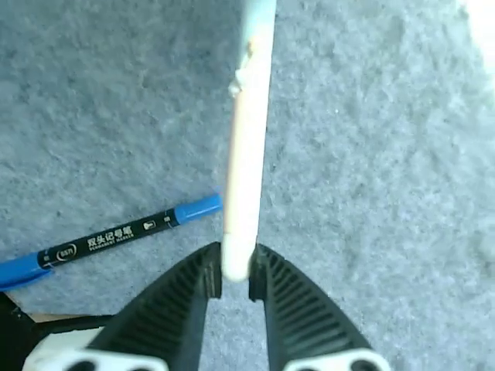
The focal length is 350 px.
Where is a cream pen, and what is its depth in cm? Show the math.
Pixel: (247, 147)
Edge pixels: (230, 139), (264, 141)
Apparent size = √((264 − 230)² + (141 − 139)²) = 34 px
True size ≈ 1.2 cm
Depth = focal length × true size ÷ apparent size = 350 × 1.2 ÷ 34 = 12.4 cm
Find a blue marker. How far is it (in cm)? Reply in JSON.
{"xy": [117, 236], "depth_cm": 17.8}
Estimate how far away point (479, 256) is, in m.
0.206
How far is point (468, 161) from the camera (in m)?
0.192
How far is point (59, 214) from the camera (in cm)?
18.3
